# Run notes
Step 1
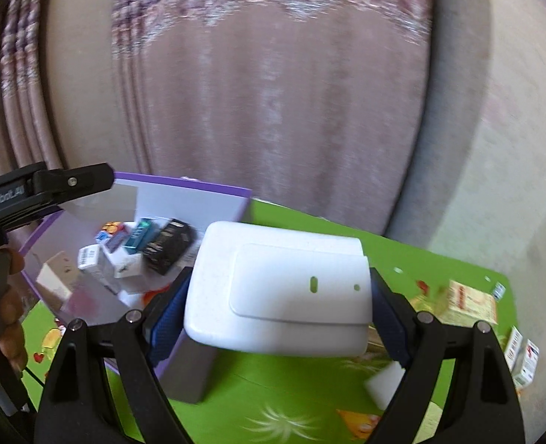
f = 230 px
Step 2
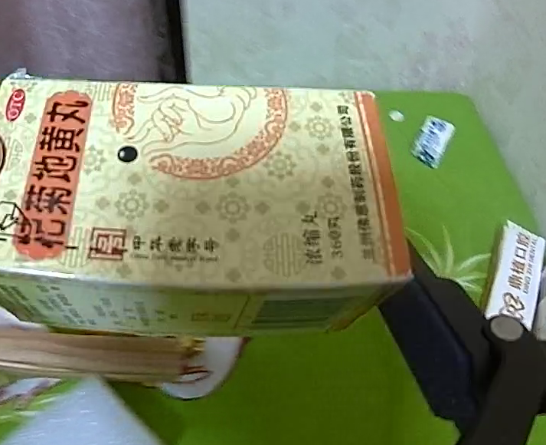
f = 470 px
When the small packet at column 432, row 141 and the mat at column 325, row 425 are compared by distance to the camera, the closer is the mat.
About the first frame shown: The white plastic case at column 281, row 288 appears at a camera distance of 3.7 in.
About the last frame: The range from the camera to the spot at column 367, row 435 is 8.1 in.
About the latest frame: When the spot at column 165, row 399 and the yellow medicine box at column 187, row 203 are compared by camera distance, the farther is the spot at column 165, row 399.
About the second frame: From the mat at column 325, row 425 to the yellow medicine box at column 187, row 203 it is 6.3 in.
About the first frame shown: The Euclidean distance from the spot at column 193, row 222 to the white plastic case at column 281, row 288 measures 10.6 in.
